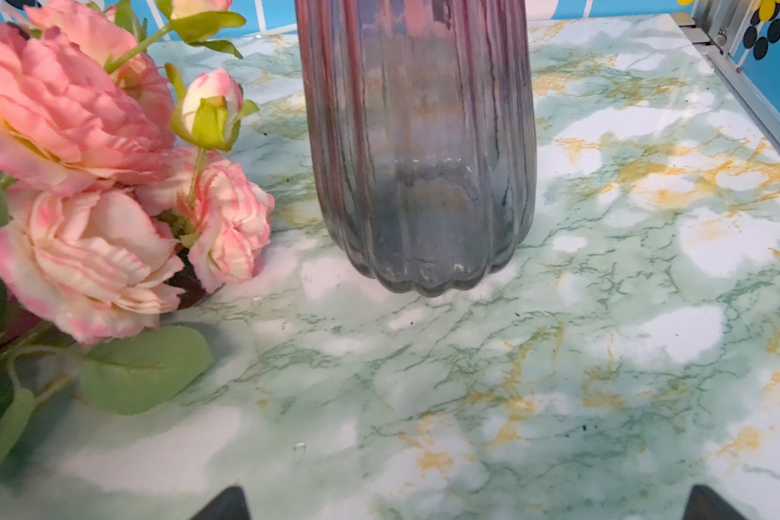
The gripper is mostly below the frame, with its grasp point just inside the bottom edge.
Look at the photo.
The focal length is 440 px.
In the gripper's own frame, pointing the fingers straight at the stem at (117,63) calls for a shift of 13 centimetres left and 7 centimetres up.
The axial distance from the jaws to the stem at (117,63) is 11 centimetres.
